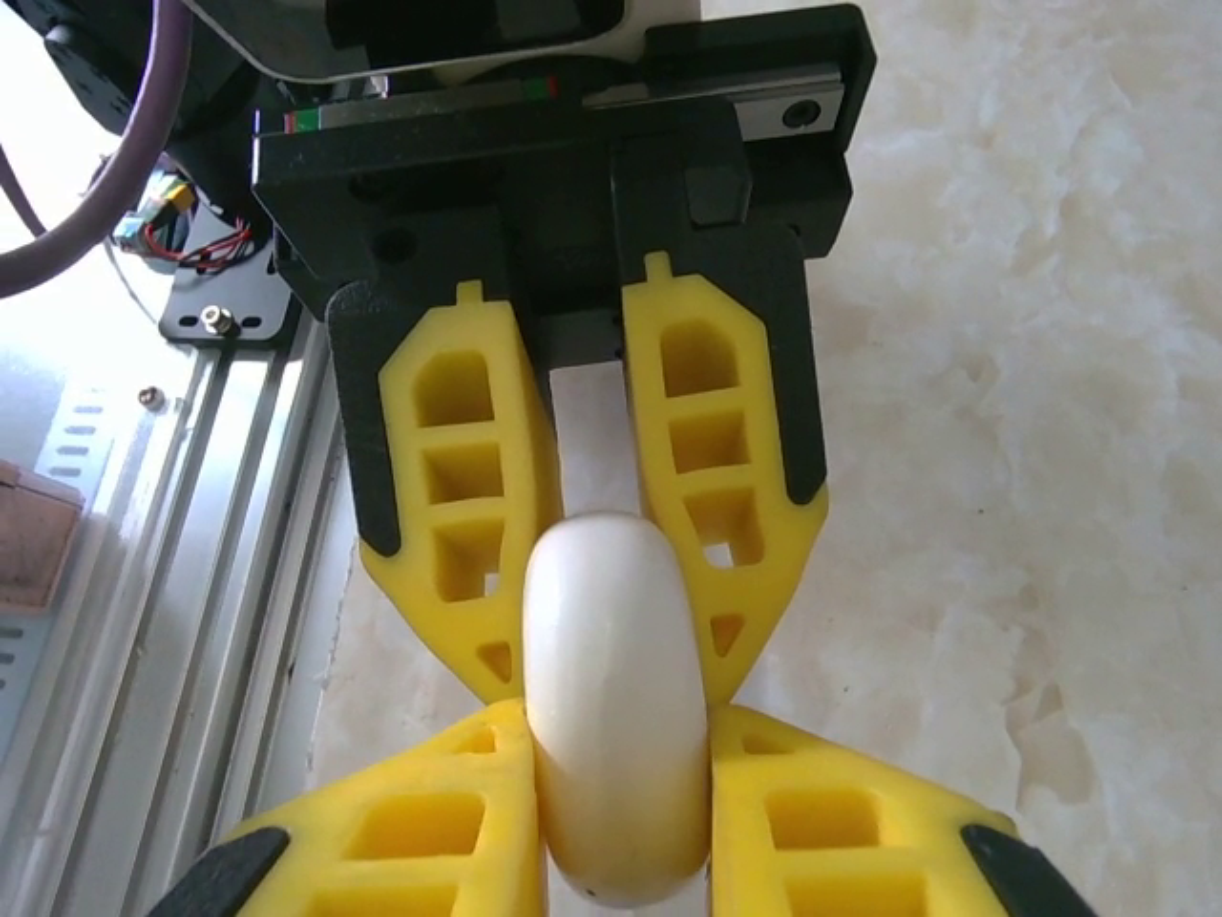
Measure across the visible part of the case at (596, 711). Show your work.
Real span ≈ 1.9 cm
Opposite edges: (529, 722), (702, 695)
Span in the image = sqrt((702 - 529)^2 + (722 - 695)^2) = 175 px
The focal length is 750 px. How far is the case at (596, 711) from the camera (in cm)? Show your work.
Depth = focal length * real span / span in the image = 750 * 1.9 / 175 = 8.1 cm
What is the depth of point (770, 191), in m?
0.131
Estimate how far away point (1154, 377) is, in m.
0.302
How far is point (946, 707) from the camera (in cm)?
27.1
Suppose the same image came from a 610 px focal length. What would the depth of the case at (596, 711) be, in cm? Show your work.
Depth = focal length * real span / span in the image = 610 * 1.9 / 175 = 6.6 cm
